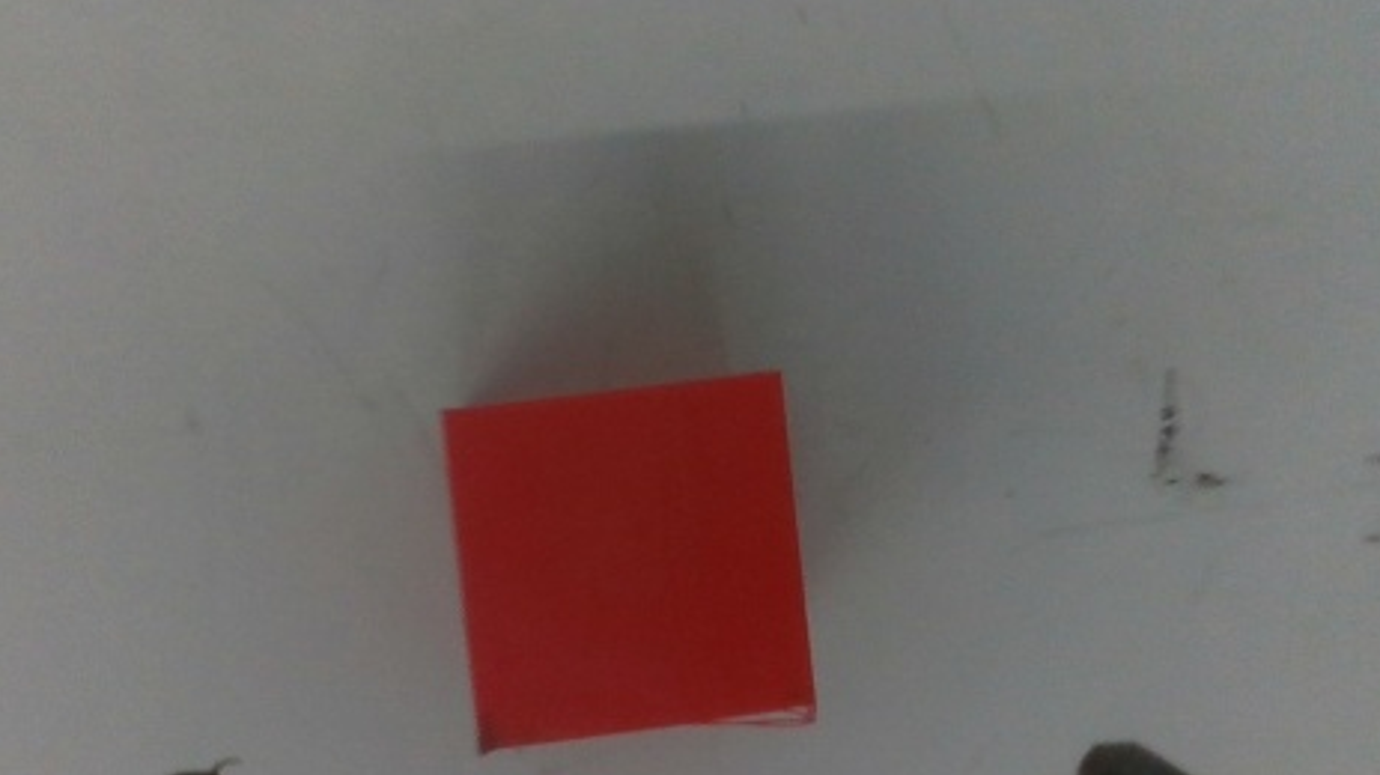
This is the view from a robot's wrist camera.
The z-distance from the camera to the red cube is 18.7 centimetres.
A grasp on the red cube requires a jaw opening of about 4.8 centimetres.
